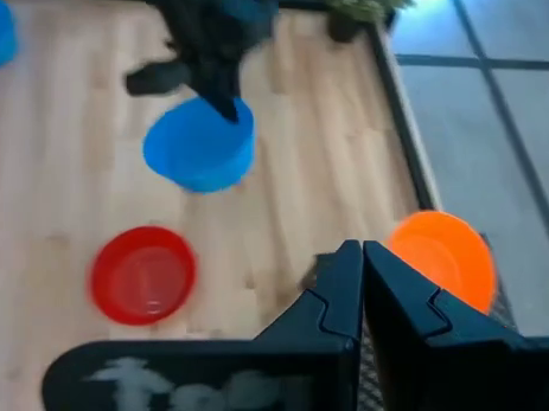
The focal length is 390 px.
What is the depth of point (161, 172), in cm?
40.2
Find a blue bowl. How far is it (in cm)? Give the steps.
Pixel: (197, 146)
Edge pixels: (143, 143), (253, 146)
Size in the image = √((253 - 143)² + (146 - 143)²) = 110 px
Real size ≈ 11.4 cm
Depth = focal length · real size / size in the image = 390 · 11.4 / 110 = 40.4 cm
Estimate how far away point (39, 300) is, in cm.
44.9
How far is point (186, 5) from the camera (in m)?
0.344
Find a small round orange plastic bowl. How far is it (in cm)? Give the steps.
Pixel: (434, 241)
Edge pixels: (403, 221), (496, 283)
Size in the image = √((496 - 403)² + (283 - 221)²) = 112 px
Real size ≈ 11.2 cm
Depth = focal length · real size / size in the image = 390 · 11.2 / 112 = 39.0 cm
